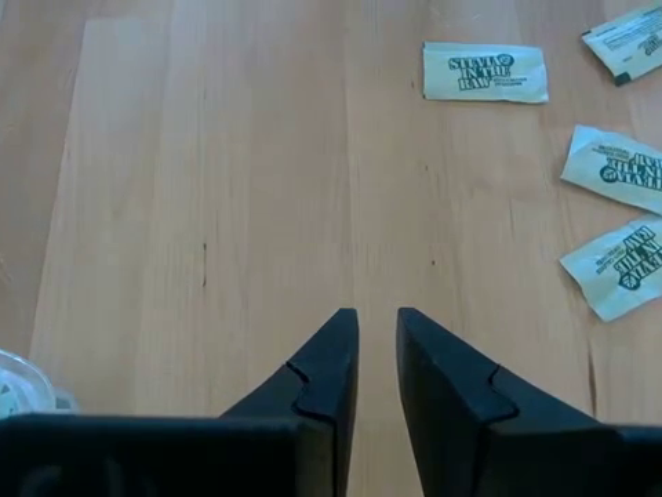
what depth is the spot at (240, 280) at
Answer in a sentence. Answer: The camera is 19.7 cm from the spot at (240, 280).
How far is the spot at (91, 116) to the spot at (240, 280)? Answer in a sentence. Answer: The distance is about 11.8 cm.
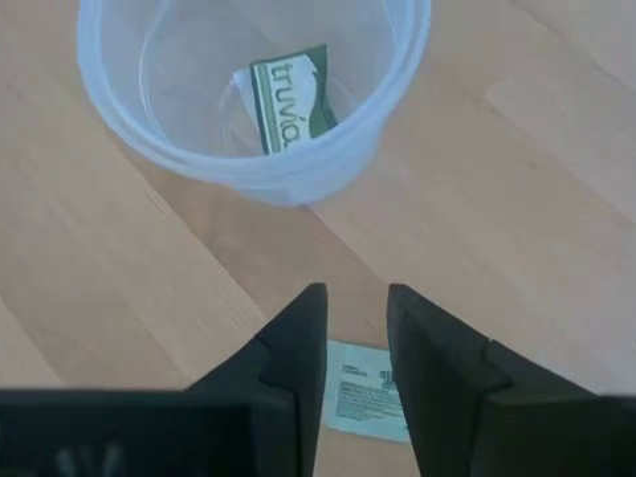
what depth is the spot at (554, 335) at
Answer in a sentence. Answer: The camera is 18.2 cm from the spot at (554, 335).
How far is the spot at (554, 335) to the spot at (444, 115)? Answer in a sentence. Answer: The distance is about 10.9 cm.
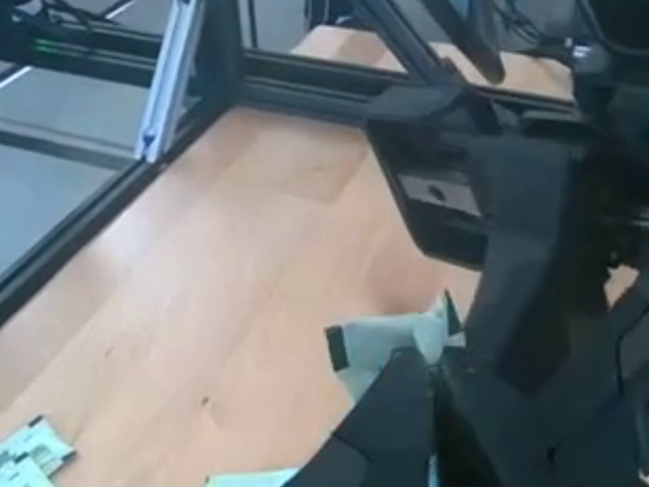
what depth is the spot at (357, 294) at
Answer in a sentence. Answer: The camera is 42.5 cm from the spot at (357, 294).
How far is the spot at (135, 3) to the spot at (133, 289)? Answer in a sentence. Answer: The distance is about 312.4 cm.
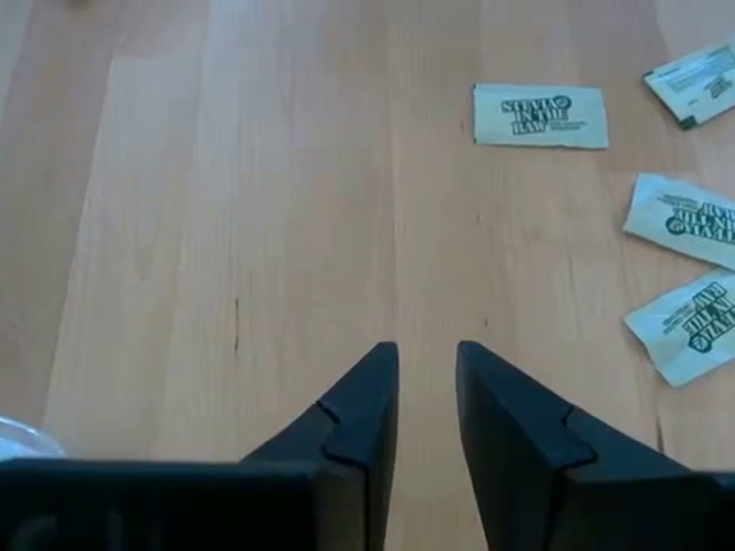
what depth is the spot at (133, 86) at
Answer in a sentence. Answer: The camera is 24.6 cm from the spot at (133, 86).
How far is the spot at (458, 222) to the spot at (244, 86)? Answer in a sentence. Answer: The distance is about 12.6 cm.
